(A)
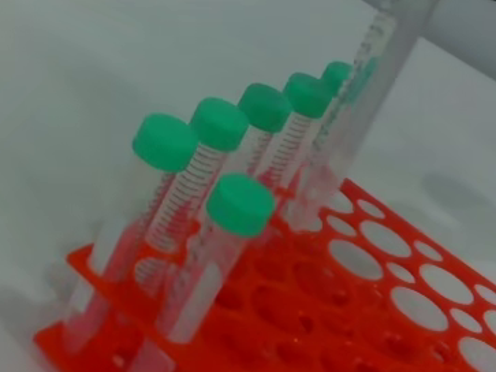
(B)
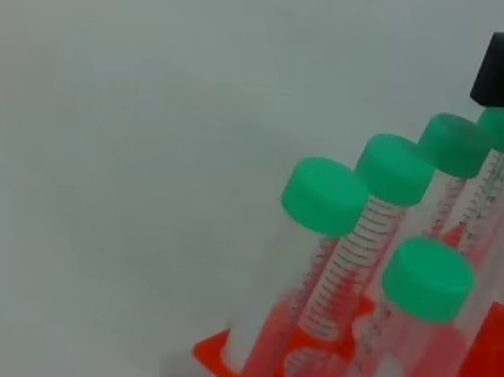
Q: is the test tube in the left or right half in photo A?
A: Left.
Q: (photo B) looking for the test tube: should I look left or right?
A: Right.
